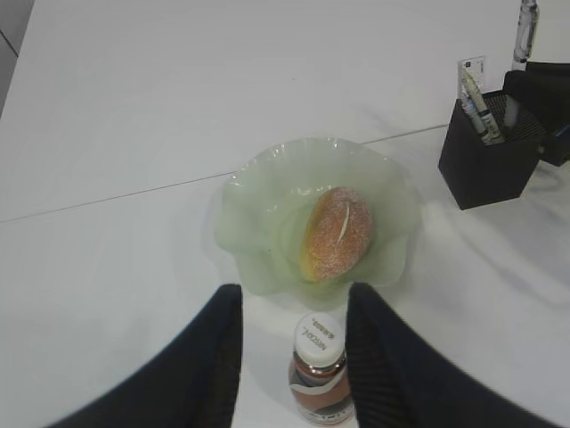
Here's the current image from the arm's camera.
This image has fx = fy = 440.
Pick the farther one: the surface at (77, 149) or the surface at (61, 270).
the surface at (77, 149)

Please identify which of the surface at (405, 102) and the surface at (67, 388) is nearest the camera.
the surface at (67, 388)

Where along the depth axis is the surface at (99, 359), counting from the camera?
17.9 inches

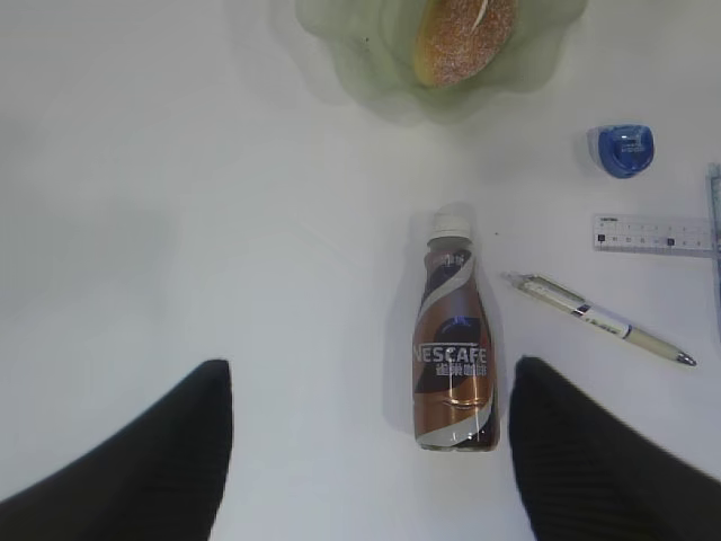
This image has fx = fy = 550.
Please identify which of the surface at (656, 503) and the surface at (457, 285) is nearest the camera.
the surface at (656, 503)

Where along the depth axis is the surface at (385, 99), counting from the camera?
18.2 inches

